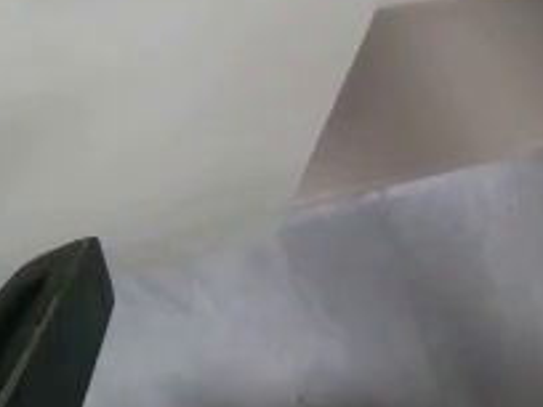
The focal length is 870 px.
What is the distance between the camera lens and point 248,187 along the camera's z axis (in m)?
0.507

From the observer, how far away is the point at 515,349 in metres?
0.754

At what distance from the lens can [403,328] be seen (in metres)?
0.744

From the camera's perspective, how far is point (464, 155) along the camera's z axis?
2.185ft

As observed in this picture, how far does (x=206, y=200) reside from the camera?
1.656 feet

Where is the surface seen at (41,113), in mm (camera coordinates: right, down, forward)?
(-78, -30, 316)

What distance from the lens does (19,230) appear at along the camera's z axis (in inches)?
17.37

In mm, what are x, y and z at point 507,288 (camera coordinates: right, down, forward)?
(212, 76, 761)

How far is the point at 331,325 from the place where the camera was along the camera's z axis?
736 mm

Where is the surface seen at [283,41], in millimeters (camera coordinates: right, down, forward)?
(6, -57, 322)

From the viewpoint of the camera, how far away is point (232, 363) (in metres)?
0.720

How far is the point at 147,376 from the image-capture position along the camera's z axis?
27.91 inches

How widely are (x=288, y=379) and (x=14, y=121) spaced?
0.455 metres
